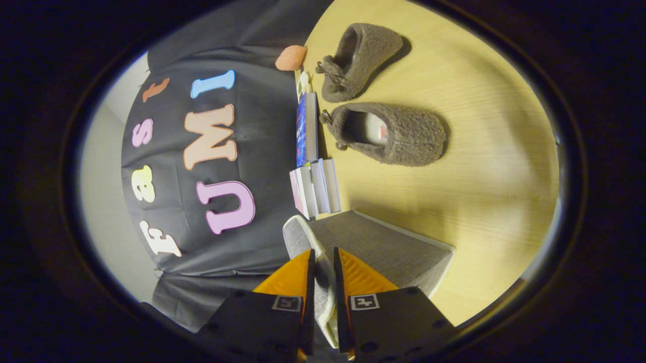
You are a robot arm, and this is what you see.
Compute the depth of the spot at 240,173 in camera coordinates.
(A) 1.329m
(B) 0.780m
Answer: B
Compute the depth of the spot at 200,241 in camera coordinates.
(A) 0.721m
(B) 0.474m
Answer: A
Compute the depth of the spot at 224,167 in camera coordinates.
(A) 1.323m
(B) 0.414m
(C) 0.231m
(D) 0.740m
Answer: D
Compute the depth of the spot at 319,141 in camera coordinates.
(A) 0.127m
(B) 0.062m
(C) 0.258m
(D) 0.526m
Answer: D
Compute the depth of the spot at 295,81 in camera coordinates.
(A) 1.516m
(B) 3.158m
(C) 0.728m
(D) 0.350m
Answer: C
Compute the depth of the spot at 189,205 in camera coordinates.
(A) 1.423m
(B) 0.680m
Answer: B
